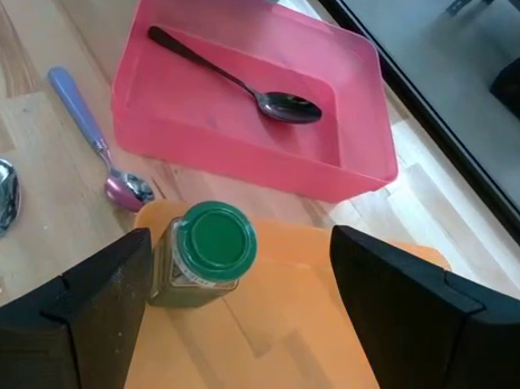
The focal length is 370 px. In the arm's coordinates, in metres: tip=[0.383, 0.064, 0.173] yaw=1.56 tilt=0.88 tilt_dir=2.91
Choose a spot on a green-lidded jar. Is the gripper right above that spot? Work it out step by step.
Green-lidded jar: at (206, 248)
Where the gripper would land: (166, 325)
Gap right in the image ≈ 0.004 m
Gap up in the image ≈ 0.025 m
Image right, in the arm's axes = (cos(yaw), sin(yaw)) = (cos(1.56), sin(1.56)) = (0.011, 1.000)
Image up, in the arm's axes = (-sin(yaw), cos(yaw)) = (-1.000, 0.011)
Move = gap right × image right + gap up × image up = 0.004 × (0.011, 1.000) + 0.025 × (-1.000, 0.011) = (-0.025, 0.004) m
New position = tip + move = (0.383, 0.064) + (-0.025, 0.004) = (0.358, 0.068) m
Distance to move = √((-0.025)² + 0.004²) = 0.025 m
Lined up (within 0.02 m)? 0.025 ≥ 0.02, so no
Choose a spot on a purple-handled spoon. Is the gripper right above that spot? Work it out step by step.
Purple-handled spoon: at (128, 191)
Where the gripper would land: (166, 325)
Gap right in the image ≈ -0.039 m
Gap up in the image ≈ 0.097 m
Image right, in the arm's axes = (cos(yaw), sin(yaw)) = (cos(1.56), sin(1.56)) = (0.011, 1.000)
Image up, in the arm's axes = (-sin(yaw), cos(yaw)) = (-1.000, 0.011)
Move = gap right × image right + gap up × image up = -0.039 × (0.011, 1.000) + 0.097 × (-1.000, 0.011) = (-0.097, -0.038) m
New position = tip + move = (0.383, 0.064) + (-0.097, -0.038) = (0.286, 0.026) m
Distance to move = √((-0.097)² + (-0.038)²) = 0.104 m
Lined up (within 0.02 m)? 0.104 ≥ 0.02, so no
